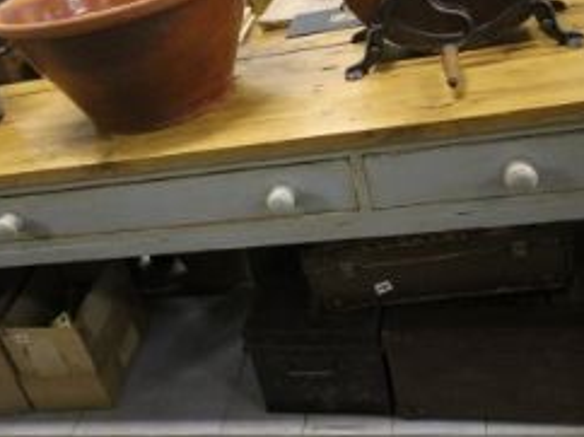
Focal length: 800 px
How much further from the camera does the cardboard box at column 73, row 341 appear to be than the terracotta bowl at column 138, row 32? Roughly is fine.
0.5 m more distance.

distance from the point at column 536, row 249 to the terracotta bowl at column 138, row 32? Roughly is fine.
0.8 m or so.

Check whether the distance from the camera to the point at column 63, row 382 exceeds 0.8 m. True or false?
true

please estimate depth for the point at column 290, row 315
Roughly is fine.
I'd say 1.6 m.

